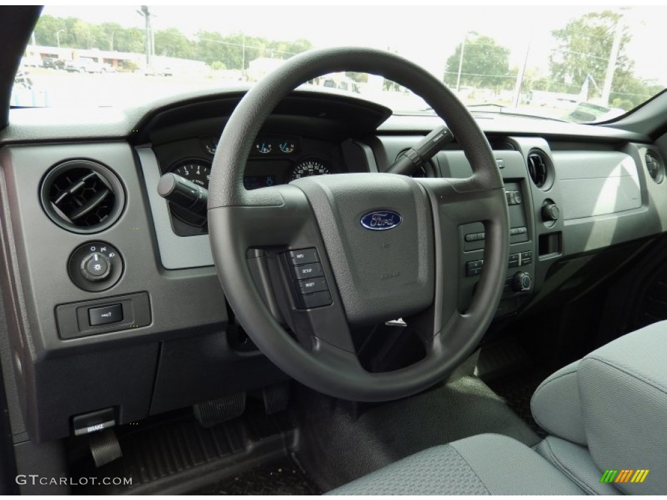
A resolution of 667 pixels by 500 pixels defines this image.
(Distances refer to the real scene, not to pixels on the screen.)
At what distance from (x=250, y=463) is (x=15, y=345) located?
760 mm

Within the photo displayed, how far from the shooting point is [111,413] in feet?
3.88

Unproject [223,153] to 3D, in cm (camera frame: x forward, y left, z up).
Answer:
(82, 17, 15)

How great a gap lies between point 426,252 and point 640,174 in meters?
1.51

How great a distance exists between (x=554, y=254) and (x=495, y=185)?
2.21 ft

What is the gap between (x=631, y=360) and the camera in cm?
77

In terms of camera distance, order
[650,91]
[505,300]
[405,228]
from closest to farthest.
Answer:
1. [405,228]
2. [505,300]
3. [650,91]

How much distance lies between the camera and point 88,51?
112cm

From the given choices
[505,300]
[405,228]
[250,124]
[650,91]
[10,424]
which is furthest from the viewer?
[650,91]

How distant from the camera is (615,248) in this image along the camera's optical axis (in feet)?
6.33

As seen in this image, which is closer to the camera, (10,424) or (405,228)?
(405,228)

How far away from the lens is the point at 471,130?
1072 millimetres

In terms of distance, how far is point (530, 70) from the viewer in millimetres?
1943

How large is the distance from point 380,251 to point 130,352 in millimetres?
551

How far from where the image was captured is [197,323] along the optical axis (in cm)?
111

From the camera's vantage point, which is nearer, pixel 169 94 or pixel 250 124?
pixel 250 124

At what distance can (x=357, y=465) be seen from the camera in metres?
1.45

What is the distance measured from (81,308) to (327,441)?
83 centimetres

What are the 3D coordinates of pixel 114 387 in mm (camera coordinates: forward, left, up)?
(1135, 468, -293)

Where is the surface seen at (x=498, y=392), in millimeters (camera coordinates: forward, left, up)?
(1961, -609, -525)

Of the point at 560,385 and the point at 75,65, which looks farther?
the point at 75,65

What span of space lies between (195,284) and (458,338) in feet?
1.76

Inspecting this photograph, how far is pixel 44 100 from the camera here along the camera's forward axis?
45.6 inches
